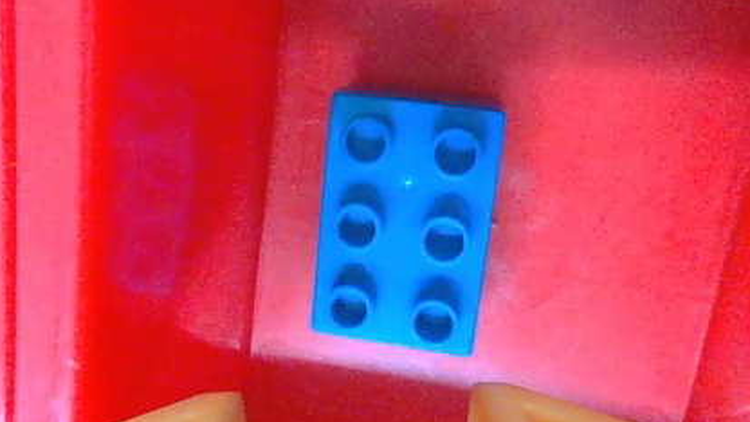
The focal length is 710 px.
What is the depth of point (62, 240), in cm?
8.4
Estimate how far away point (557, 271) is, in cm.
15.1
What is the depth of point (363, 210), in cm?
13.0
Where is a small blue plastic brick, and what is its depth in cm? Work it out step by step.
Location: (413, 165)
Edges: (392, 341), (420, 101)
Span in the image = √((420 − 392)² + (341 − 101)²) = 242 px
Real span ≈ 4.6 cm
Depth = focal length × real span ÷ span in the image = 710 × 4.6 ÷ 242 = 13.5 cm
